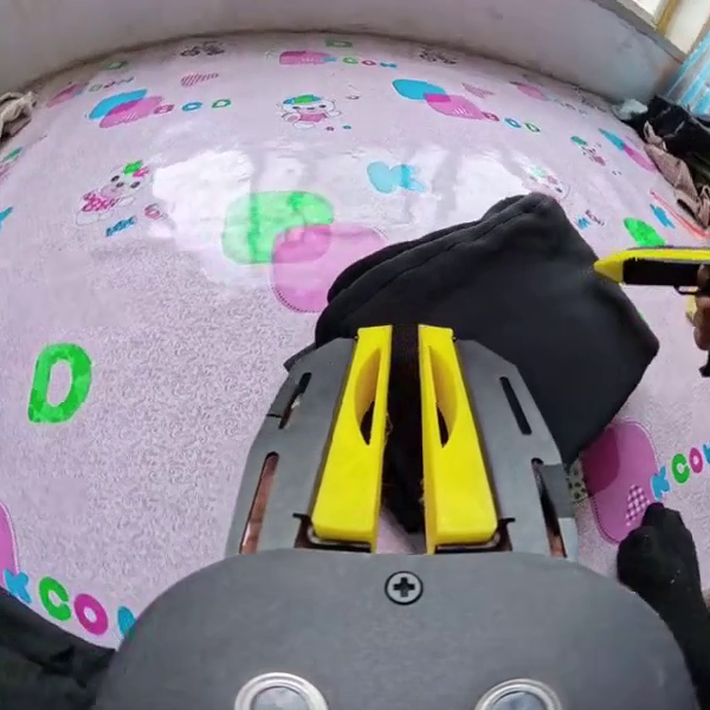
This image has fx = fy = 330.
Please determine whether the surface at <385, 72> is closer to the camera than the surface at <341, 189>.
Answer:
no
dist the surface at <305, 59> to the surface at <290, 131>?
Answer:
48.0 cm
For this image, determine the depth of the surface at <491, 152>.
Answer:
58.6 cm
Camera distance of the surface at <241, 71>?
Answer:
67.2 cm
Is the surface at <290, 131> less than 40 cm out from the lens?
Answer:
no
